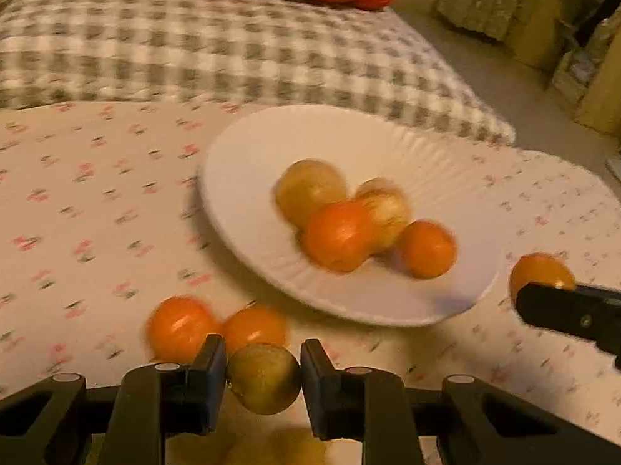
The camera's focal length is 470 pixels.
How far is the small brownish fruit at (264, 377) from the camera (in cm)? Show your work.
True span ≈ 2.2 cm
Edges: (264, 343), (264, 415)
Span in the image = 415 - 343 = 72 px
Depth = focal length × true span / span in the image = 470 × 2.2 / 72 = 14.4 cm
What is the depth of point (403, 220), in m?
0.28
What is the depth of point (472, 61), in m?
1.76
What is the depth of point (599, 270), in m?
0.37
